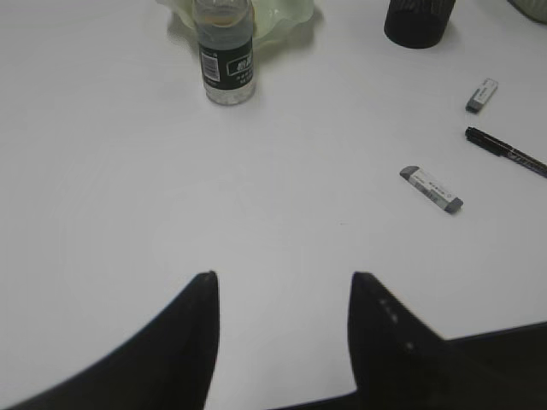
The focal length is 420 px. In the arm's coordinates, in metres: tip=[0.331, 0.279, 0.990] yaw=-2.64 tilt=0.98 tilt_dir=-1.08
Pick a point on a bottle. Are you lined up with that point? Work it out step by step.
Bottle: at (223, 21)
Spot straight below the gripper: below the picture
Error right in the picture ≈ -0.052 m
Error up in the picture ≈ 0.325 m
Picture right, in the arm's axes = (cos(yaw), sin(yaw)) = (cos(-2.64), sin(-2.64)) = (-0.877, -0.481)
Picture up, in the arm's axes = (-sin(yaw), cos(yaw)) = (0.481, -0.877)
Move = error right × picture right + error up × picture up = -0.052 × (-0.877, -0.481) + 0.325 × (0.481, -0.877) = (0.202, -0.260) m
Goal = tip + move = (0.331, 0.279) + (0.202, -0.260) = (0.533, 0.019) m
Length of the move = √(0.202² + (-0.260)²) = 0.329 m
Lined up (within 0.02 m)? 0.329 ≥ 0.02, so no
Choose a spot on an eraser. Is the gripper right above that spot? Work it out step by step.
Eraser: at (419, 178)
Spot straight below the gripper: below the picture
Error right in the picture ≈ 0.143 m
Error up in the picture ≈ 0.210 m
Picture right, in the arm's axes = (cos(yaw), sin(yaw)) = (cos(-2.64), sin(-2.64)) = (-0.877, -0.481)
Picture up, in the arm's axes = (-sin(yaw), cos(yaw)) = (0.481, -0.877)
Move = error right × picture right + error up × picture up = 0.143 × (-0.877, -0.481) + 0.210 × (0.481, -0.877) = (-0.024, -0.253) m
Goal = tip + move = (0.331, 0.279) + (-0.024, -0.253) = (0.307, 0.026) m
Length of the move = √((-0.024)² + (-0.253)²) = 0.254 m
Lined up (within 0.02 m)? 0.254 ≥ 0.02, so no
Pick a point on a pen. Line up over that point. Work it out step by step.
Pen: at (477, 137)
Spot straight below the gripper: below the picture
Error right in the picture ≈ 0.216 m
Error up in the picture ≈ 0.268 m
Picture right, in the arm's axes = (cos(yaw), sin(yaw)) = (cos(-2.64), sin(-2.64)) = (-0.877, -0.481)
Picture up, in the arm's axes = (-sin(yaw), cos(yaw)) = (0.481, -0.877)
Move = error right × picture right + error up × picture up = 0.216 × (-0.877, -0.481) + 0.268 × (0.481, -0.877) = (-0.061, -0.339) m
Goal = tip + move = (0.331, 0.279) + (-0.061, -0.339) = (0.270, -0.060) m
Length of the move = √((-0.061)² + (-0.339)²) = 0.344 m
Lined up before the move (within 0.02 m)? 0.344 ≥ 0.02, so no
